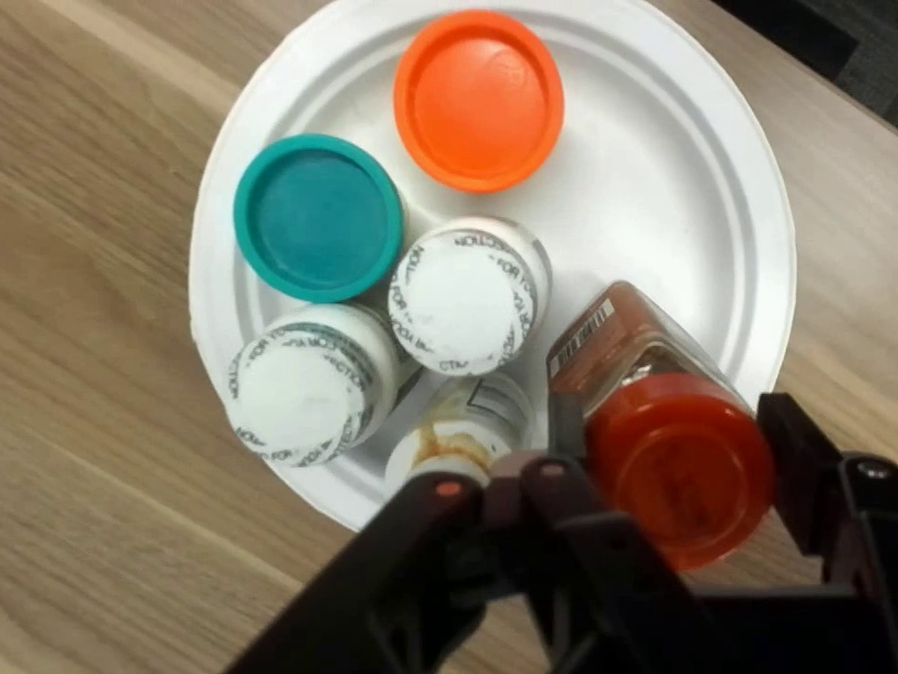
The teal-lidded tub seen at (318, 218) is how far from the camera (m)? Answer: 0.210 m
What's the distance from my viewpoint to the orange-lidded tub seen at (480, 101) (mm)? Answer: 200 mm
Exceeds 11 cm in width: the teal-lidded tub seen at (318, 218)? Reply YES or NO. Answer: NO
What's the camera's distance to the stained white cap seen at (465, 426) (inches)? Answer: 7.9 in
